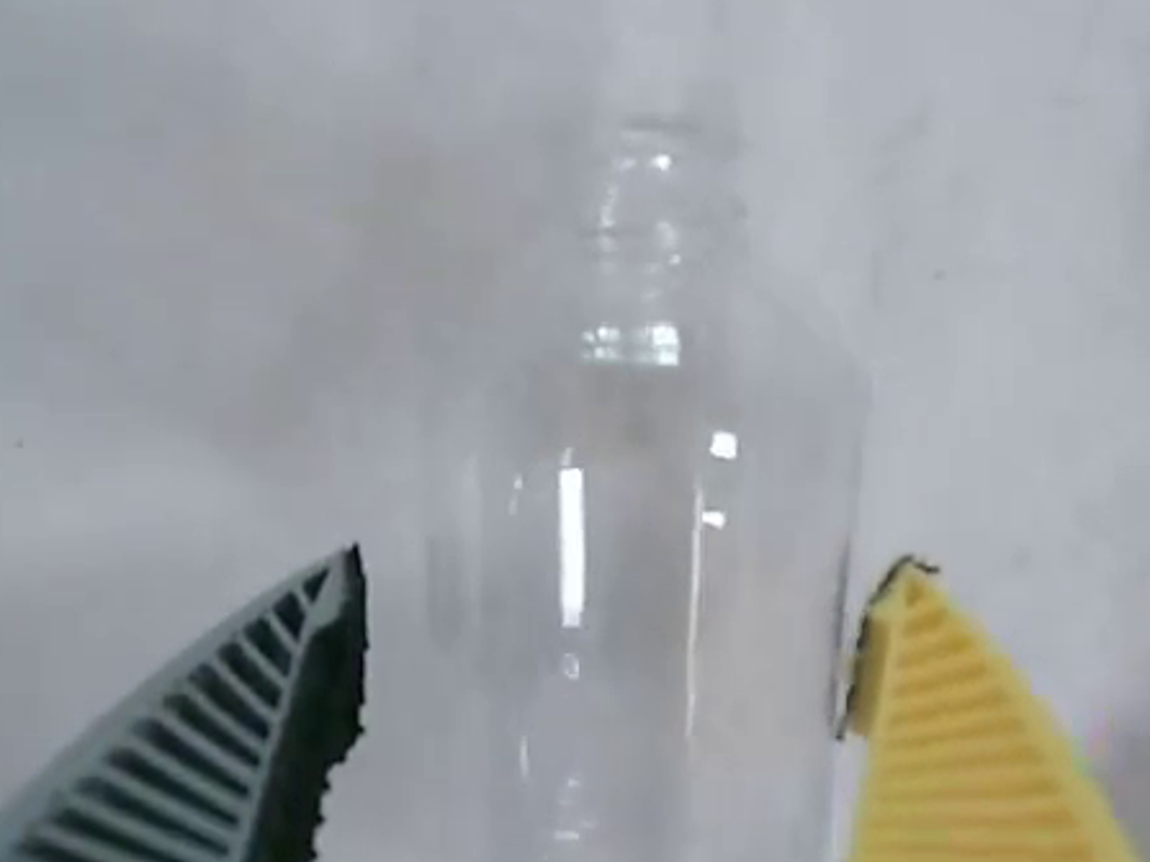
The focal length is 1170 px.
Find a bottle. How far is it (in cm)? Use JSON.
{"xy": [641, 485], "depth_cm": 13.0}
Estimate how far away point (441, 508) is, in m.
0.14
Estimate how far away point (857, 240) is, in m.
0.13
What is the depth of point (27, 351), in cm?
13.4
